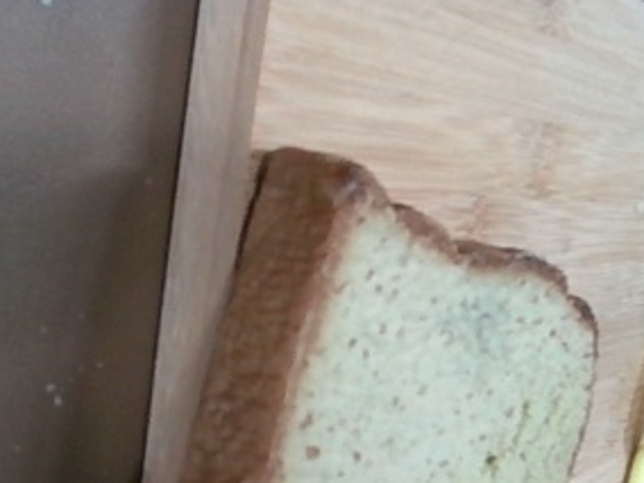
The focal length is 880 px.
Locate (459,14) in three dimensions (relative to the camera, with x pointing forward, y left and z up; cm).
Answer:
(18.8, -2.7, 4.5)

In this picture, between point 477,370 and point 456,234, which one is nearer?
point 477,370

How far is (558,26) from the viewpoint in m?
0.223

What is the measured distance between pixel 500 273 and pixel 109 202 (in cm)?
8.3

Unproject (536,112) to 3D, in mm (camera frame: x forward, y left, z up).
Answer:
(223, -51, 30)

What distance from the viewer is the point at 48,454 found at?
0.474ft

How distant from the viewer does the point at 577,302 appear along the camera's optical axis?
0.219 meters

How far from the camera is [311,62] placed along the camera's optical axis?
0.512 ft

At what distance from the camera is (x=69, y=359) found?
14.4cm

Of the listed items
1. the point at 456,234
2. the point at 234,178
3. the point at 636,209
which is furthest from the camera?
the point at 636,209

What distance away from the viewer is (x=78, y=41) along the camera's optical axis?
0.444ft

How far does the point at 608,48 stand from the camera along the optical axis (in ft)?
0.810

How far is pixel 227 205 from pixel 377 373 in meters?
0.040

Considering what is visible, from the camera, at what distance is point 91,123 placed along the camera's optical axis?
0.140 meters

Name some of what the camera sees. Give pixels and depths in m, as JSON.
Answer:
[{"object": "slice", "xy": [416, 454], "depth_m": 0.174}]

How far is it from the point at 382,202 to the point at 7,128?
0.199ft

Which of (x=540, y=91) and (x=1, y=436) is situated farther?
(x=540, y=91)

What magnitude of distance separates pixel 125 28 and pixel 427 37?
0.065 meters
